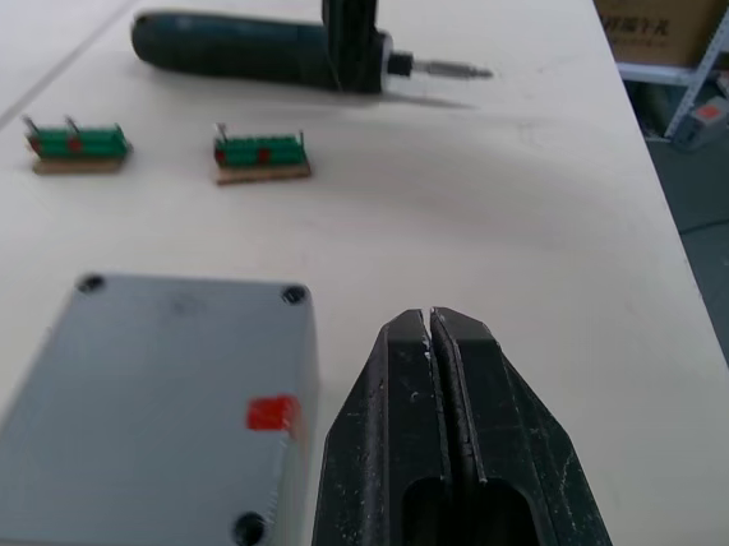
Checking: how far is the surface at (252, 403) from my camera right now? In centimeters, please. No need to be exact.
13 centimeters
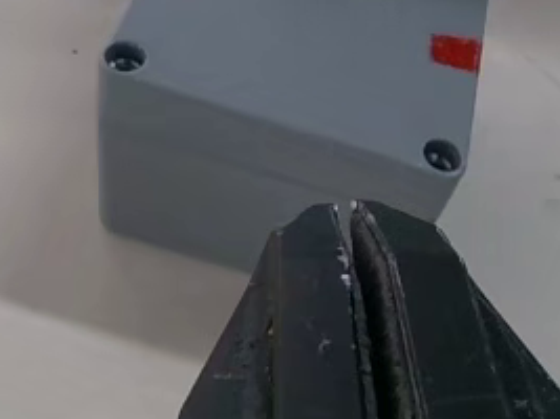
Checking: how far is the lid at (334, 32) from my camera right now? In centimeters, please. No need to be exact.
16 centimeters
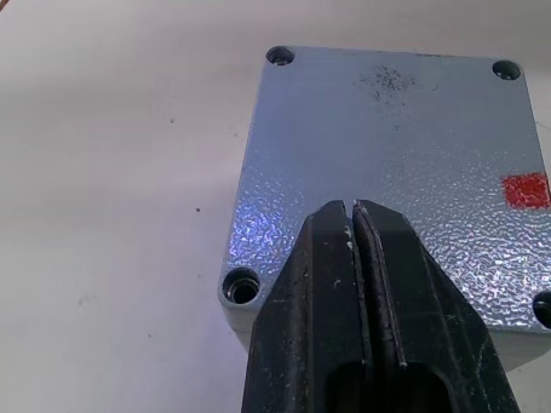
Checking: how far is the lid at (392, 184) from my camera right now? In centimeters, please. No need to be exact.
11 centimeters
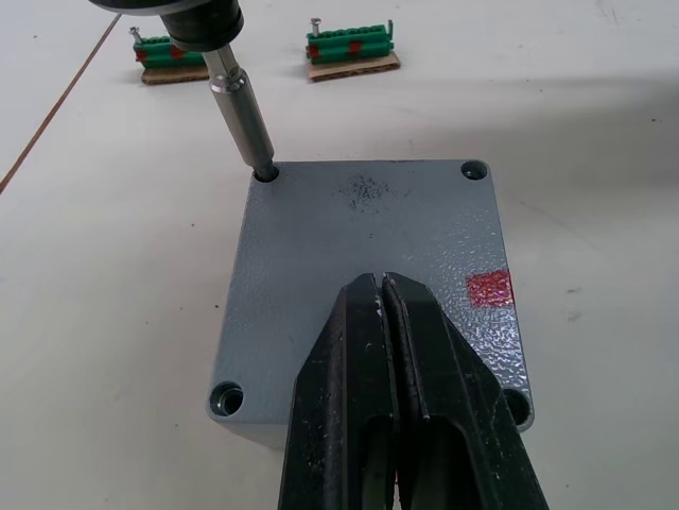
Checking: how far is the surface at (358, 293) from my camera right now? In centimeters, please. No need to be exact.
9 centimeters
